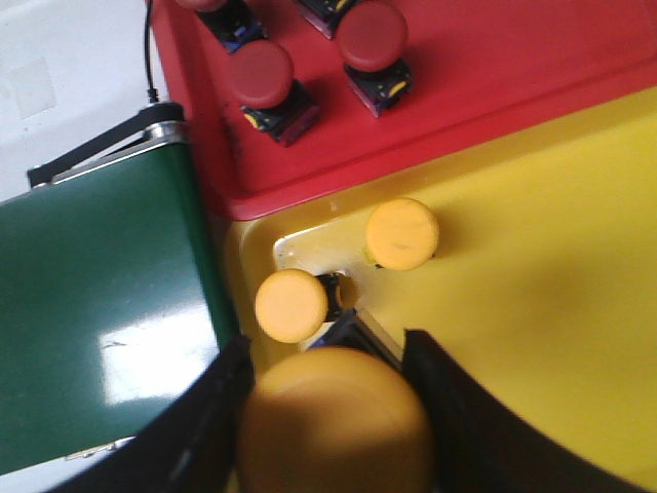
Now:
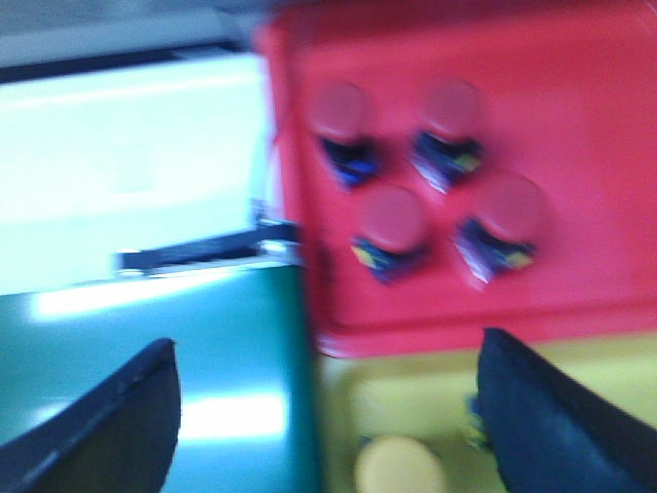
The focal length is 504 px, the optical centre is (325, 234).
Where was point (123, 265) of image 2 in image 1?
[31, 183]
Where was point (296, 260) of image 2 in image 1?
[175, 137]
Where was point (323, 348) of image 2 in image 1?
[235, 215]
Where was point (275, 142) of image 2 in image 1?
[146, 24]
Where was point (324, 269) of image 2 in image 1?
[230, 142]
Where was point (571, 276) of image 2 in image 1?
[461, 92]
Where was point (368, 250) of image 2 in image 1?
[251, 113]
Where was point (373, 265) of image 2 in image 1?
[259, 126]
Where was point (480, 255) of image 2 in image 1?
[363, 92]
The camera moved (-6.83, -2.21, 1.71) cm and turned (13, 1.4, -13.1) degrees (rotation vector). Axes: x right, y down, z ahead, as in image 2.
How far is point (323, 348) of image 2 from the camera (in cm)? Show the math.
In image 1: (235, 215)
Lens distortion: small
With the camera's turn undone = (235, 215) rotated by (-13, -1.4, 13.1) degrees = (215, 308)
Shift in x = 215 − 323 = -108 px
Pixels from centre = 215 − 325 = -110 px
Depth = (focal length × move right − pixels from centre × move ahead) ÷ shift = (504 × (-6.83) − (-110) × 1.71) ÷ (-108) = (-3442.32 − (-188.1)) ÷ (-108) = -3254.22 ÷ (-108) = 30.1 cm
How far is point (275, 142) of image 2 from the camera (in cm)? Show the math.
In image 1: (146, 24)
Lens distortion: small
With the camera's turn undone = (146, 24) rotated by (-13, -1.4, 13.1) degrees = (182, 113)
Shift in x = 182 − 275 = -93 px
Pixels from centre = 182 − 325 = -143 px
Depth = (focal length × move right − pixels from centre × move ahead) ÷ shift = (504 × (-6.83) − (-143) × 1.71) ÷ (-93) = (-3442.32 − (-244.53)) ÷ (-93) = -3197.79 ÷ (-93) = 34.4 cm
